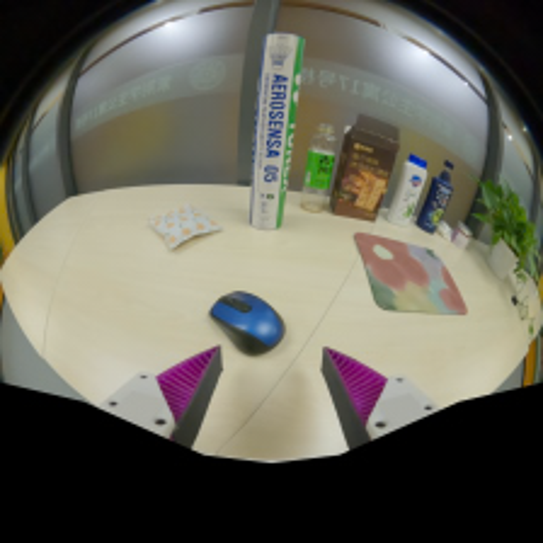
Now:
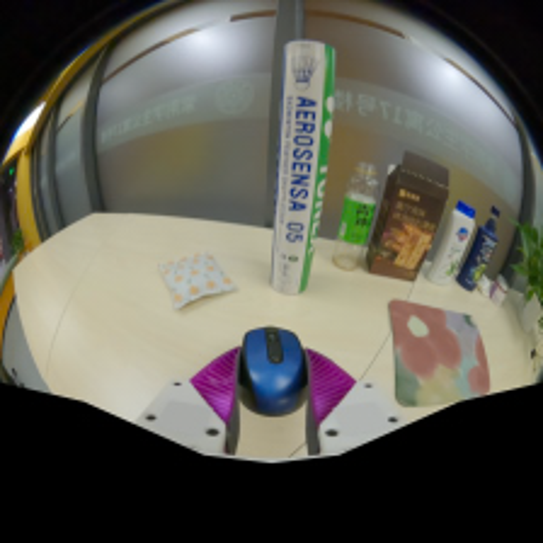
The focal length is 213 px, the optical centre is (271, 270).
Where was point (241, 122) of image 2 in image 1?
[213, 96]
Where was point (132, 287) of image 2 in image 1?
[124, 243]
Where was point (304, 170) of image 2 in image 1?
[277, 127]
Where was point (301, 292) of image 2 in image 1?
[278, 227]
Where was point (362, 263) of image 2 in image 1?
[326, 207]
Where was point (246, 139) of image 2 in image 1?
[217, 111]
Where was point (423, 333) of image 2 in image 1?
[388, 257]
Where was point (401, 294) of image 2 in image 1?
[364, 229]
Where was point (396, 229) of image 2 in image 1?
[354, 175]
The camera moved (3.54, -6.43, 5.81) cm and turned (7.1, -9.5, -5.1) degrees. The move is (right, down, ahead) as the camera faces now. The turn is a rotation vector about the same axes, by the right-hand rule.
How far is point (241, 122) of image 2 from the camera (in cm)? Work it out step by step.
In image 1: (213, 96)
Lens distortion: too large to triangulate
Depth ≈ 48.2 cm
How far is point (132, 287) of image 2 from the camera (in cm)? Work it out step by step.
In image 1: (124, 243)
Lens distortion: too large to triangulate
Depth ≈ 33.9 cm
